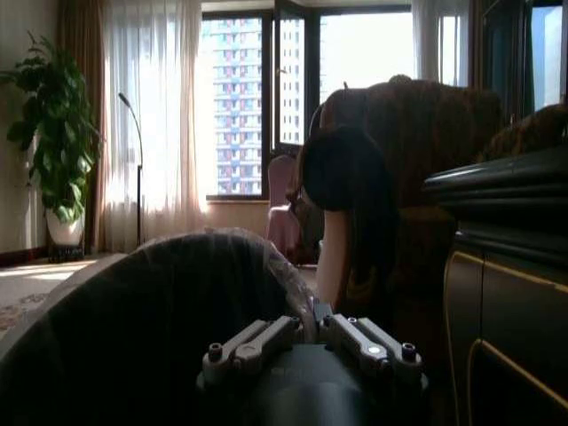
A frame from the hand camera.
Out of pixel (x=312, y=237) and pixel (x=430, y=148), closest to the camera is pixel (x=430, y=148).
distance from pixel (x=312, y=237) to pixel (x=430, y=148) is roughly 1.39 m
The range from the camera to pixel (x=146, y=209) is 3.54 m.
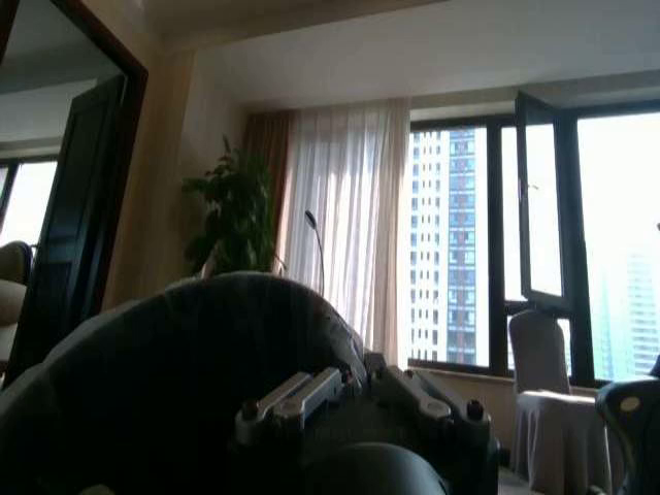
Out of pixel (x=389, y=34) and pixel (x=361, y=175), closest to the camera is pixel (x=389, y=34).
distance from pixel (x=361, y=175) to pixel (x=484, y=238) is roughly 1.20 m
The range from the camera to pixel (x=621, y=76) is 2.71 m.
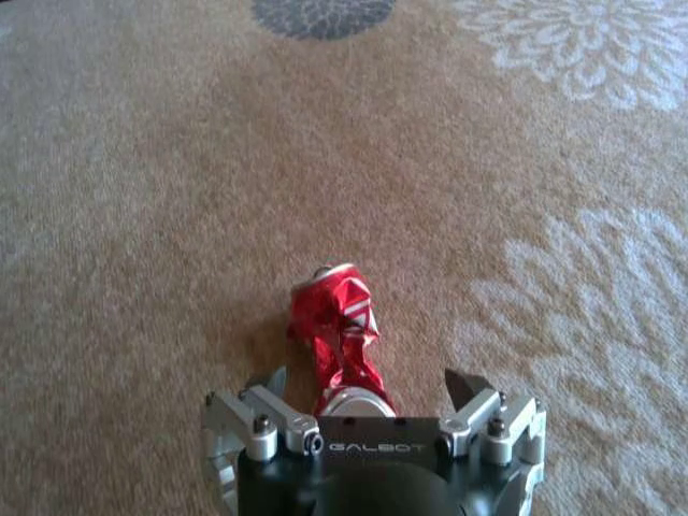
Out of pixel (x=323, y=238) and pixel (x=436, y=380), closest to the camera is pixel (x=436, y=380).
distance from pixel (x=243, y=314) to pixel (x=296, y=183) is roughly 0.12 m
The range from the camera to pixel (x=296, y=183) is 0.36 m.
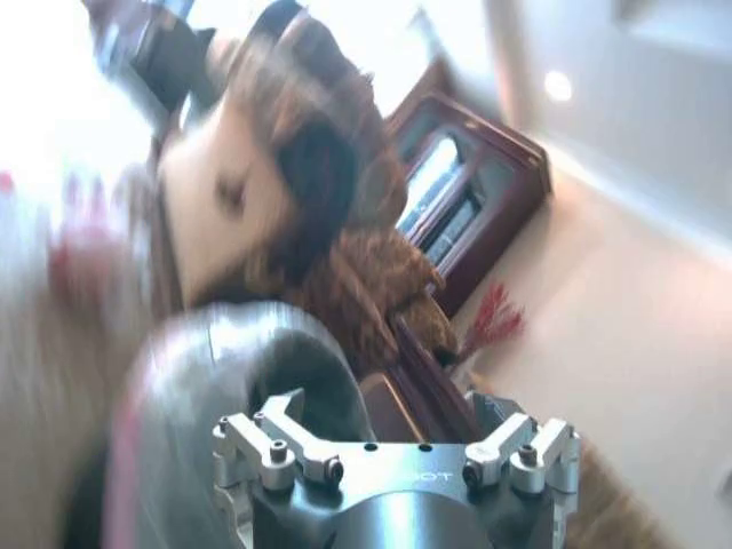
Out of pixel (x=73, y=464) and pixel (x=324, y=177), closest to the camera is pixel (x=73, y=464).
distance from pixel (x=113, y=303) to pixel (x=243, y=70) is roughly 0.67 m
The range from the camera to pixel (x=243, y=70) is 1.18 m.
